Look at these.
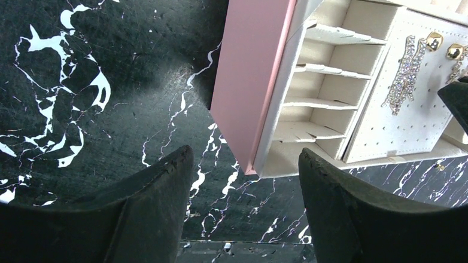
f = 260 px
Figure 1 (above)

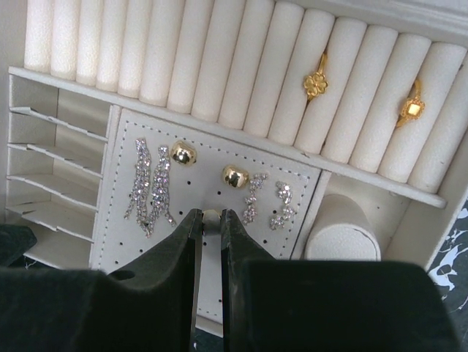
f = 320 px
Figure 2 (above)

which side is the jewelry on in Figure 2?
right
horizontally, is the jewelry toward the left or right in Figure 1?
right
